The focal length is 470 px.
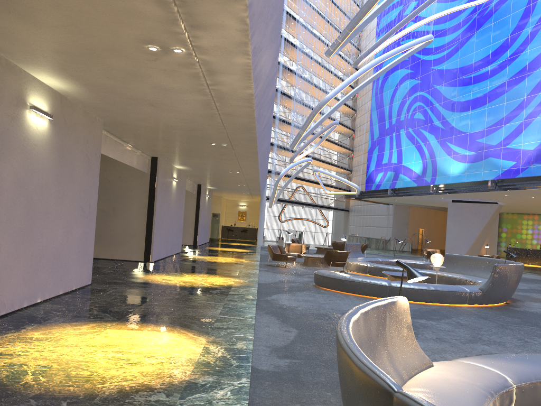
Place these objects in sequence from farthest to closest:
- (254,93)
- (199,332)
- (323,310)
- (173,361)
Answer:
1. (323,310)
2. (254,93)
3. (199,332)
4. (173,361)

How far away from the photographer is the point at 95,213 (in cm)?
979

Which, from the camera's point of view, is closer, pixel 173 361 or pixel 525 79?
pixel 173 361

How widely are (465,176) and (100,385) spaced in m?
29.0

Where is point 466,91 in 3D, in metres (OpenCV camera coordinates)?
(12.49, -8.15, 29.89)

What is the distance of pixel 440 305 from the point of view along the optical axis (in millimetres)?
10360

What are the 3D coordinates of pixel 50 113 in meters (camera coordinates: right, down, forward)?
(-3.50, -1.68, 7.47)

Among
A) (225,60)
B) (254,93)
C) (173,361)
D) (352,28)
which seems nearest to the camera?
(173,361)

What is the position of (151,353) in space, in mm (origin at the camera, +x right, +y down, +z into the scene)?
(-1335, 1505, 5248)

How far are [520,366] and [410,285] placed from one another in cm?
625

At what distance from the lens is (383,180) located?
38579 millimetres

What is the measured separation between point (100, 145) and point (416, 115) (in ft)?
96.8

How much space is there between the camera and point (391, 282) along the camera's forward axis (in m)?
10.6

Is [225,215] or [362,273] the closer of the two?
[362,273]

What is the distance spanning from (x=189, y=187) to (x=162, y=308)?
1667cm

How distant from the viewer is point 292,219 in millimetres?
59654

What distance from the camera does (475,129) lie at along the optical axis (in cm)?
2885

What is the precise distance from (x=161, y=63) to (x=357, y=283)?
6.90 metres

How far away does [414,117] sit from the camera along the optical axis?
34966 mm

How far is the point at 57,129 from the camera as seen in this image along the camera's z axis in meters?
7.73

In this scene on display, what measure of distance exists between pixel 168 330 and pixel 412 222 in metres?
43.0

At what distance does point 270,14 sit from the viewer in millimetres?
5168
